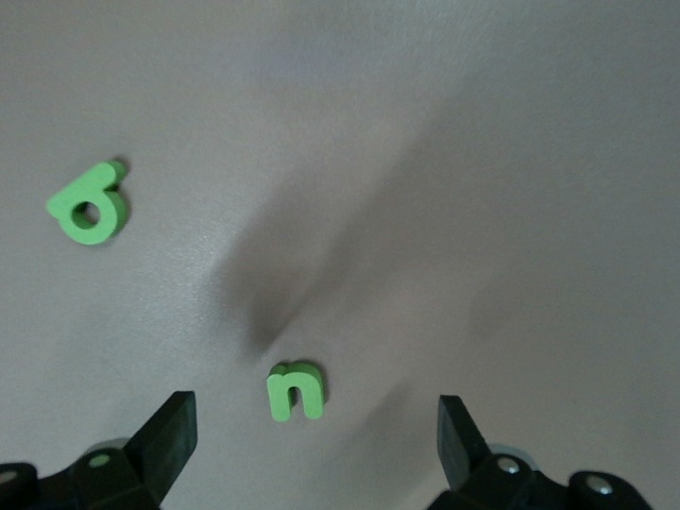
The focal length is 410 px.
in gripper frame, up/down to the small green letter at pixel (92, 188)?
9.0 centimetres up
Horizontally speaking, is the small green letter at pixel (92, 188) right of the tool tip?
no
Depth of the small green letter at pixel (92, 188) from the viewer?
15.9 centimetres
